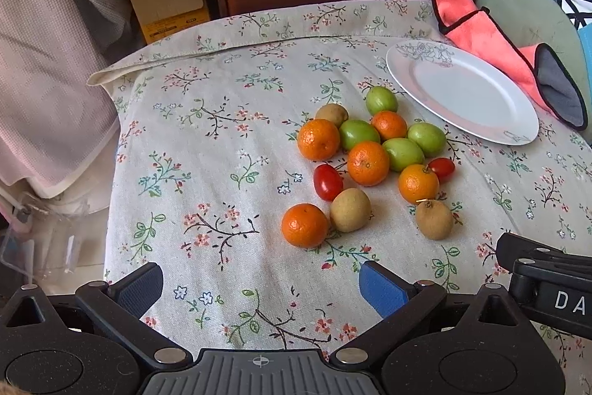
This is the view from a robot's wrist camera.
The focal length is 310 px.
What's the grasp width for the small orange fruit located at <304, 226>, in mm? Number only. 30
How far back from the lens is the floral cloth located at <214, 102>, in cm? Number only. 30.2
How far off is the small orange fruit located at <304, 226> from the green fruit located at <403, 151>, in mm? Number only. 102
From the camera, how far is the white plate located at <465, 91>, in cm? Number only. 29.4
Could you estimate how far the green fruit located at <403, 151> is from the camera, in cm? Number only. 22.0
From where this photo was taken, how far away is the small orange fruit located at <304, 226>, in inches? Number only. 7.5
